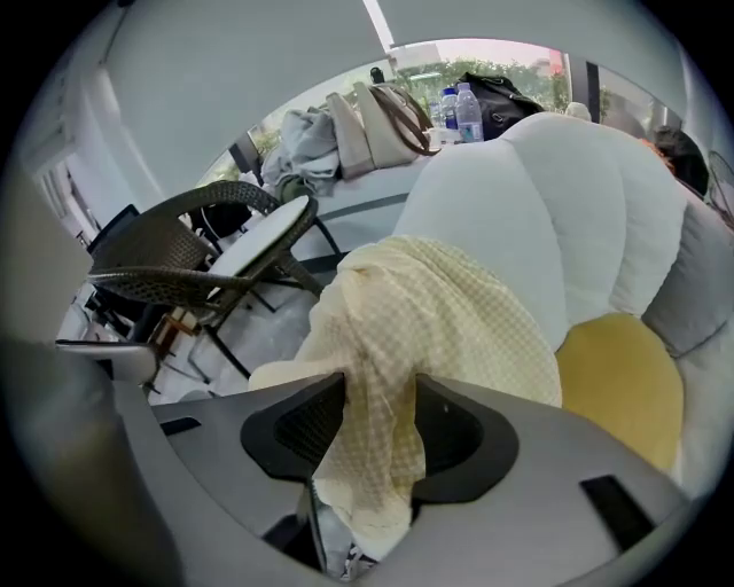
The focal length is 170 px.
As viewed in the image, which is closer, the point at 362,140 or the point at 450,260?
the point at 450,260

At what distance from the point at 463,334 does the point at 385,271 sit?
75 millimetres

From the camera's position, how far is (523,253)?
164 mm

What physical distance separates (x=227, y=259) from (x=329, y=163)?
37.5 cm

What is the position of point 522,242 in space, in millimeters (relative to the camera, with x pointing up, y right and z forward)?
(59, 169, 165)

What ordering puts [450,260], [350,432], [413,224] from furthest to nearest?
[413,224] → [450,260] → [350,432]

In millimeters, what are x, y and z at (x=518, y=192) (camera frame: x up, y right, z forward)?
(127, 178, 164)

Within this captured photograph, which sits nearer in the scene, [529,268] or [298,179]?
[529,268]

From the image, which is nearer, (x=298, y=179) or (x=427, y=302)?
(x=427, y=302)

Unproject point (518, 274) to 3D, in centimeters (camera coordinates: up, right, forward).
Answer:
(2.0, 15.5, 16.0)

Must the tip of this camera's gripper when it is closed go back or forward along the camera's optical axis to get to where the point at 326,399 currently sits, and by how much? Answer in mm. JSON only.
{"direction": "back", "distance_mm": 22}

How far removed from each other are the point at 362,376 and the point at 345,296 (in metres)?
0.066

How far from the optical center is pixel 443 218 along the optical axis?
0.176 meters

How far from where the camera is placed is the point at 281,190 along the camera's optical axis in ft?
1.529

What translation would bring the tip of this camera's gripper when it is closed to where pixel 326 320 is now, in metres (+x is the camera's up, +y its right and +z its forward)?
(0.030, -0.036, 0.035)

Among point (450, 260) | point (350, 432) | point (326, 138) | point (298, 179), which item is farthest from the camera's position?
point (298, 179)

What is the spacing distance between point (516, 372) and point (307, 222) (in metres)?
0.355

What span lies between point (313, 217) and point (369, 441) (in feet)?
1.151

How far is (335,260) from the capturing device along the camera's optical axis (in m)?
0.777

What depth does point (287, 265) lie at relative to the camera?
267 mm

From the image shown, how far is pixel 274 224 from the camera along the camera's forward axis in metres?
0.327

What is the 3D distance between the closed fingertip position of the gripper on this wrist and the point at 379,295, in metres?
0.055

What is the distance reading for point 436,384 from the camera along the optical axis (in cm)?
8.8

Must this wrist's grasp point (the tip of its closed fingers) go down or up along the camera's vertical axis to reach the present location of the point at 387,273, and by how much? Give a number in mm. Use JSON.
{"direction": "up", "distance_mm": 68}

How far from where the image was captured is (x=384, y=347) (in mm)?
100

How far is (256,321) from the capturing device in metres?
0.770

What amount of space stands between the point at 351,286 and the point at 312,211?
0.250 metres
